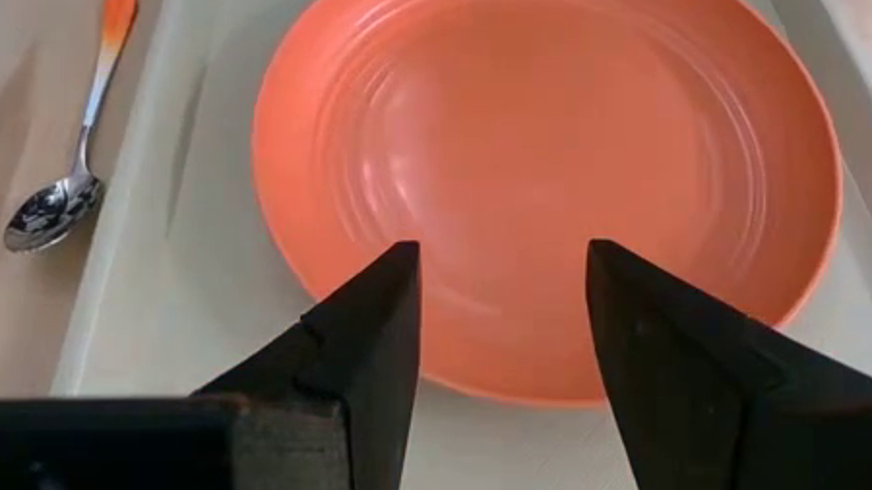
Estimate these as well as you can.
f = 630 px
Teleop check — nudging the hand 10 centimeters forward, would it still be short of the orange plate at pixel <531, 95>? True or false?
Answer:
True
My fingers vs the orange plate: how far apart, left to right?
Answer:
Right: 2.8 centimeters
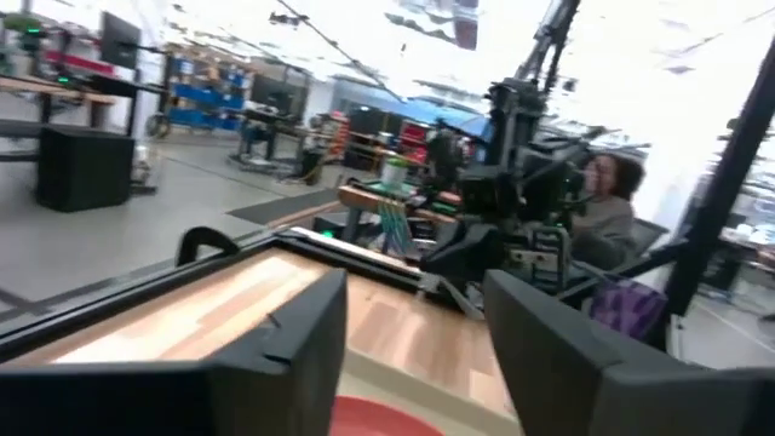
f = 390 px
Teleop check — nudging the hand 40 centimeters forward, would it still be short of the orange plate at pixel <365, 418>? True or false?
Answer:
False
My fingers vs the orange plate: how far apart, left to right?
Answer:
Left: 3.3 centimeters
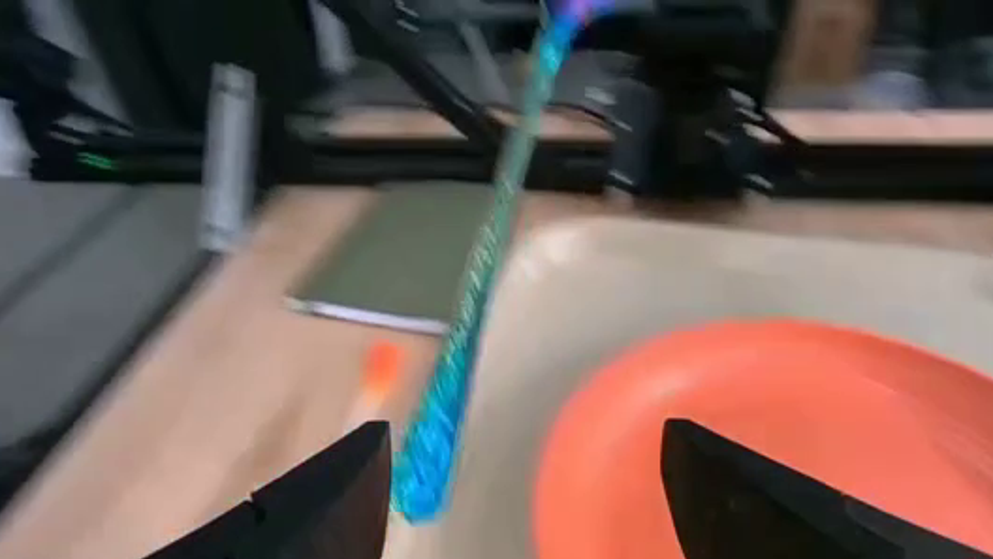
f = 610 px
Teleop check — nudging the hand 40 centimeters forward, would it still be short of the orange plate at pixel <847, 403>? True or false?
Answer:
False
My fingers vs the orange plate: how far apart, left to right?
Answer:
Right: 17.0 centimeters
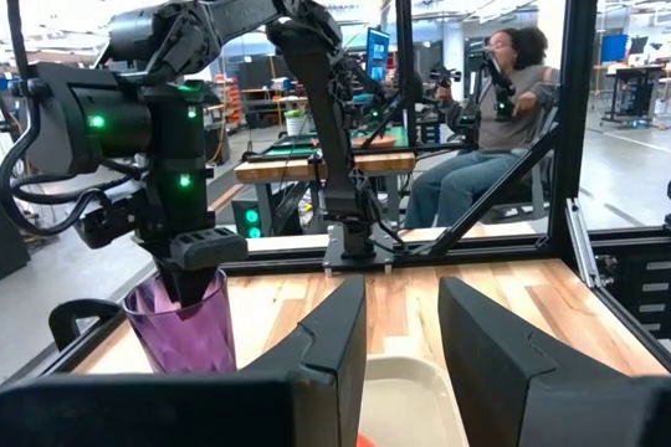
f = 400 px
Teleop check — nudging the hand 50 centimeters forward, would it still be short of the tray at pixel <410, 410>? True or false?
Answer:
False
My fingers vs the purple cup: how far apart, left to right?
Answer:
Left: 17.4 centimeters
